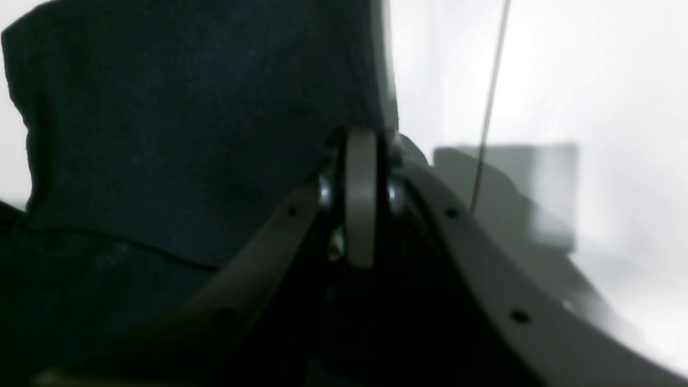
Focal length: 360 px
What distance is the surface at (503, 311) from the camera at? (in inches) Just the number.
2.2
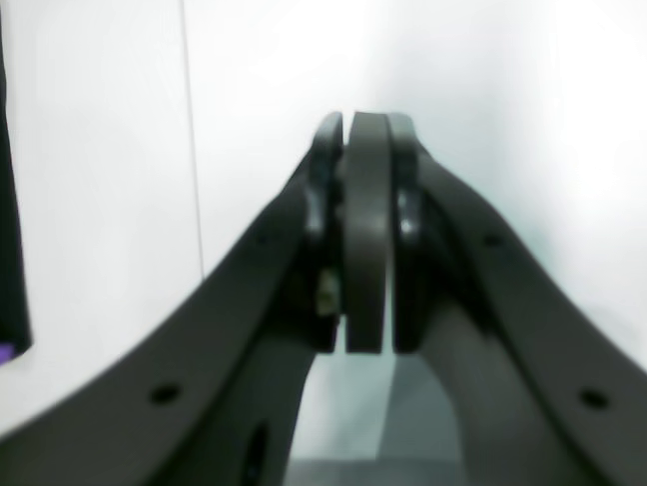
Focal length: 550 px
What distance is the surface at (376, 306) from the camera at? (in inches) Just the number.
3.7
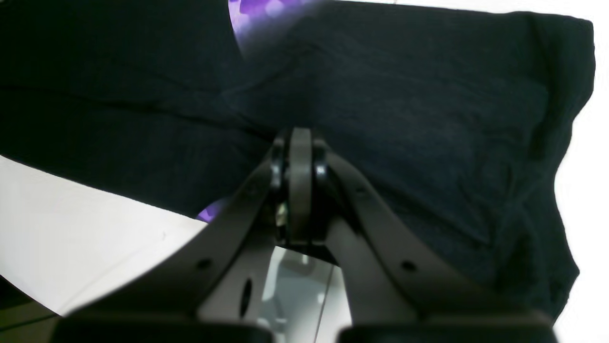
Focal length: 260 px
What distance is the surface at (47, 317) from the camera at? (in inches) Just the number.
9.2
